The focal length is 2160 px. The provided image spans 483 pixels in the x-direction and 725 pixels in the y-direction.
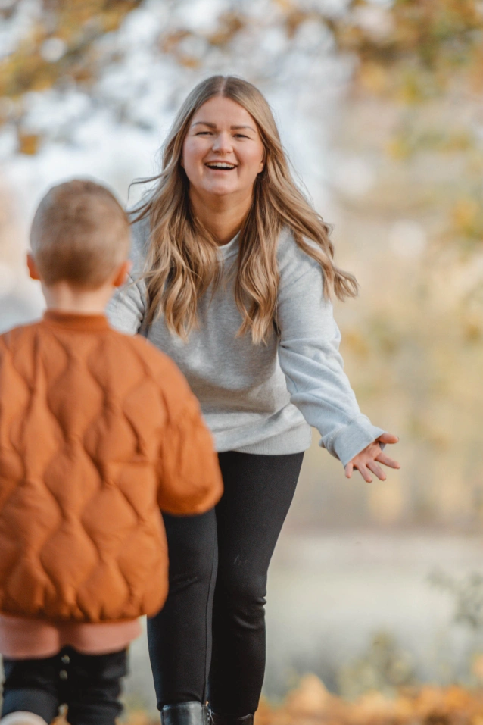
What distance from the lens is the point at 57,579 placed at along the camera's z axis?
12.9 ft

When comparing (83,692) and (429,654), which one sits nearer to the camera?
(83,692)

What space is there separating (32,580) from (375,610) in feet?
63.3

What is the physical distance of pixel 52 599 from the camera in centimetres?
396

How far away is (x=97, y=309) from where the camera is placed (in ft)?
14.2

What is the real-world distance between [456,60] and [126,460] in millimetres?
10309

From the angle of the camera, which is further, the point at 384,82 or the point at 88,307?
the point at 384,82

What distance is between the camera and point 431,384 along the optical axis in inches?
1019

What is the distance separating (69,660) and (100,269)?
2.60 ft

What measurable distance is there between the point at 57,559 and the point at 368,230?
83.1 ft

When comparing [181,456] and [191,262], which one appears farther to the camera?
[191,262]

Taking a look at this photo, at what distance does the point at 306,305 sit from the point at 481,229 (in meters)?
11.2

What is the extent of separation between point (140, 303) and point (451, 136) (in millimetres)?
12954

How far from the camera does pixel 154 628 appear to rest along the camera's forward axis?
18.0 ft

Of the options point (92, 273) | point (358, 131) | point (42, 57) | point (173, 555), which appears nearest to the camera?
point (92, 273)

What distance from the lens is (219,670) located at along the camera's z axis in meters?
5.88

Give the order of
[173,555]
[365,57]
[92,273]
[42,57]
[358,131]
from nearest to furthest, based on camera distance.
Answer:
1. [92,273]
2. [173,555]
3. [42,57]
4. [365,57]
5. [358,131]

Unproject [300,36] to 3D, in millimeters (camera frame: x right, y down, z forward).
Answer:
(419, -2324, 15418)

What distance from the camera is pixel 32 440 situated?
4.01 m

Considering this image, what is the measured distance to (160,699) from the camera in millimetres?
5489

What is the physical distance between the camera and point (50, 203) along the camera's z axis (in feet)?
14.0

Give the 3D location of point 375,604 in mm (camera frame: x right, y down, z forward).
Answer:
(1488, 2682, 23880)

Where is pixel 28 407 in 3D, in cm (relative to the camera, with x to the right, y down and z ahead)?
(-40, 8, 405)
